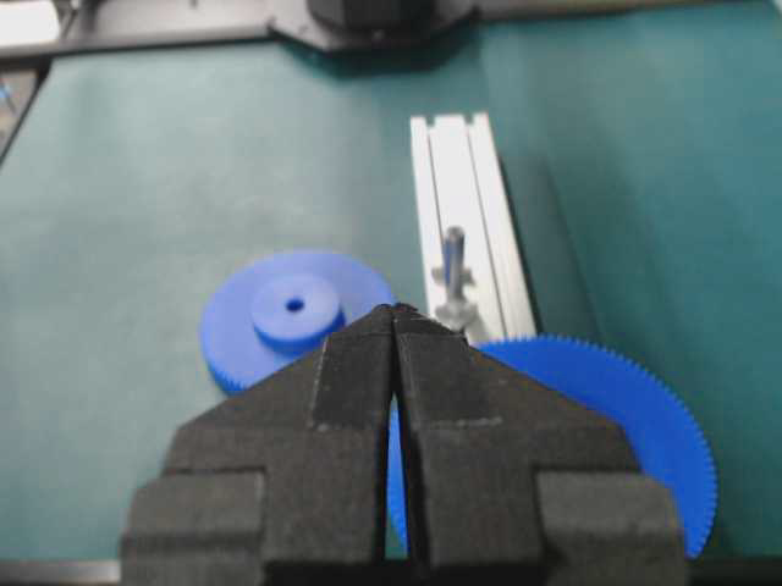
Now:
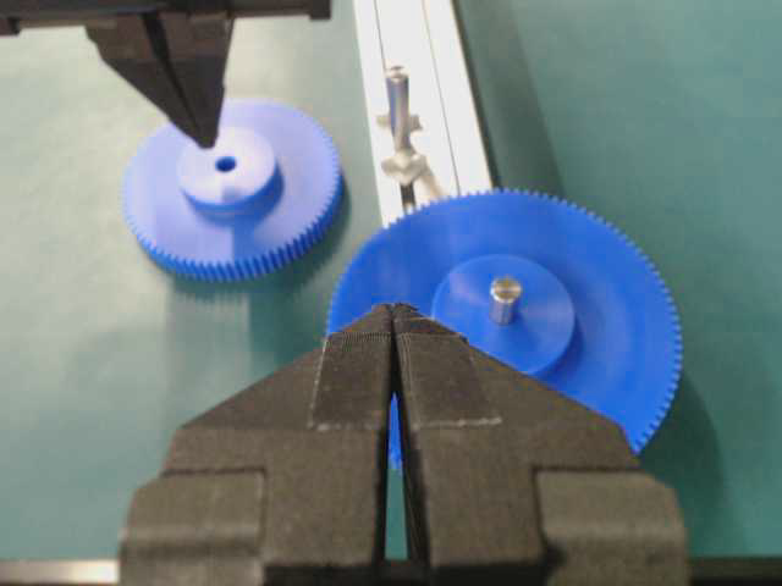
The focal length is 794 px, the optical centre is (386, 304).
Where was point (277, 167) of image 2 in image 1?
[341, 311]
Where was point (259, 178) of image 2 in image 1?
[324, 318]
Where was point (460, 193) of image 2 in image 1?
[507, 338]
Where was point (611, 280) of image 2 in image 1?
[648, 421]
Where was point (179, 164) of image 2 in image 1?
[252, 303]
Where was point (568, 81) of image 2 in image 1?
[607, 249]
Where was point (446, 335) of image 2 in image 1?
on the gripper
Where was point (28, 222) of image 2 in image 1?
[112, 349]
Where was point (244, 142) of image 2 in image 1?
[313, 286]
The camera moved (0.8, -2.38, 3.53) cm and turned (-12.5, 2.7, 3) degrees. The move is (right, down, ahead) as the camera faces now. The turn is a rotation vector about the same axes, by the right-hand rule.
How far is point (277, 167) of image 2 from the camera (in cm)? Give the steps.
Match in image 1: (341, 311)
Lens distortion: small
Without the rotation = (341, 311) rotated by (12.5, -2.7, -3) degrees = (298, 138)
Disparity in y = 138 − 167 = -29 px
Pixels from centre = 138 − 304 = -166 px
Depth = (focal length × move down − pixels from centre × move ahead) / disparity = (794 × (-2.38) − (-166) × 3.53) / (-29) = (-1889.72 − (-585.98)) / (-29) = -1303.74 / (-29) = 45.0 cm
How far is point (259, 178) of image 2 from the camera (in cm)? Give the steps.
Match in image 1: (324, 318)
Lens distortion: small
Without the rotation = (324, 318) rotated by (12.5, -2.7, -3) degrees = (281, 147)
Disparity in y = 147 − 178 = -31 px
Pixels from centre = 147 − 304 = -157 px
Depth = (focal length × move down − pixels from centre × move ahead) / disparity = (794 × (-2.38) − (-157) × 3.53) / (-31) = (-1889.72 − (-554.21)) / (-31) = -1335.51 / (-31) = 43.1 cm
